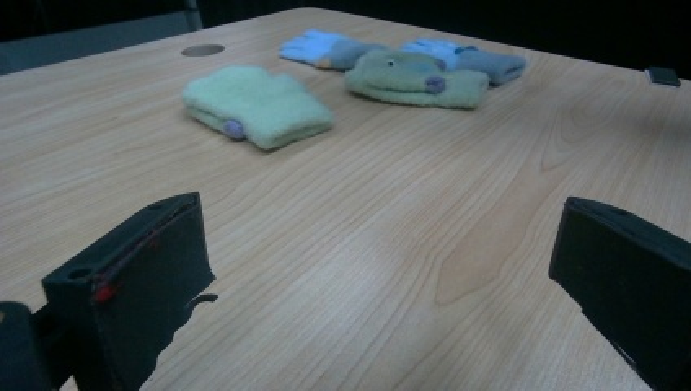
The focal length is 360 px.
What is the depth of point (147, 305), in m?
0.07
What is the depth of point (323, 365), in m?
0.13
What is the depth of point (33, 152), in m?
0.24
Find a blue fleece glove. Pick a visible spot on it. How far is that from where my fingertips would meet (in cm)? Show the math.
Where the fingertips would meet: at (375, 219), depth ≈ 11.4 cm
Blue fleece glove: at (502, 67), depth ≈ 31.9 cm
Ahead = object depth − fingertip depth = 31.9 − 11.4 = 20.5 cm
Right of the fingertips ≈ 13.3 cm
Down from the fingertips ≈ -12.4 cm
Distance = √(ahead² + right² + down²) = √(20.5² + 13.3² + (-12.4)²) = 27.4 cm
